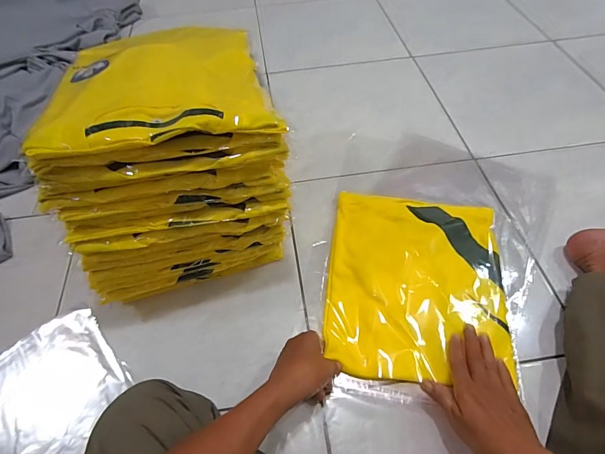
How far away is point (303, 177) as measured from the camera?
736 millimetres

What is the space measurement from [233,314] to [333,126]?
0.491 m

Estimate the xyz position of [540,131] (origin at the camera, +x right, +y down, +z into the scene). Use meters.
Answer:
(0.548, -0.219, 0.827)

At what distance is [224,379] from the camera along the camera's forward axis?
1.698 feet

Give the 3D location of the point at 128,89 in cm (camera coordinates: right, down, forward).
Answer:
(-22.3, -17.6, 45.4)

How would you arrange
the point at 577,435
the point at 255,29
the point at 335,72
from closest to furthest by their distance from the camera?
the point at 577,435
the point at 335,72
the point at 255,29

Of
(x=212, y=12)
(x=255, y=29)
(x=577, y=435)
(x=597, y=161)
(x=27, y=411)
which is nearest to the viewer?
(x=577, y=435)

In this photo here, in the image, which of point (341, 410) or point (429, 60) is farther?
point (429, 60)

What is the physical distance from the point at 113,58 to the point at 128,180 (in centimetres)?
24.1

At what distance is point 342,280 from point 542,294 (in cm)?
32.6

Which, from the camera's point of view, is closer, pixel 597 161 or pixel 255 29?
pixel 597 161

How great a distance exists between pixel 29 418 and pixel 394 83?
1006 millimetres

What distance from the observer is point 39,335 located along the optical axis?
0.564m

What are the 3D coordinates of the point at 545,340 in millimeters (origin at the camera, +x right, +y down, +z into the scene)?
(365, 170, 536)

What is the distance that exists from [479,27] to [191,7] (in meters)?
1.040

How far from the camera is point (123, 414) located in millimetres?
385

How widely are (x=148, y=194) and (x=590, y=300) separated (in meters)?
0.616

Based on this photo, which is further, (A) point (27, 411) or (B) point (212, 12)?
(B) point (212, 12)

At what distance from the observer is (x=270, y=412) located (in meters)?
0.371

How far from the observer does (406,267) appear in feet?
1.940

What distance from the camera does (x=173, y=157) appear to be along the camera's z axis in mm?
404

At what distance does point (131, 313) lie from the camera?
22.72 inches

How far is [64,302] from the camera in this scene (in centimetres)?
60.4
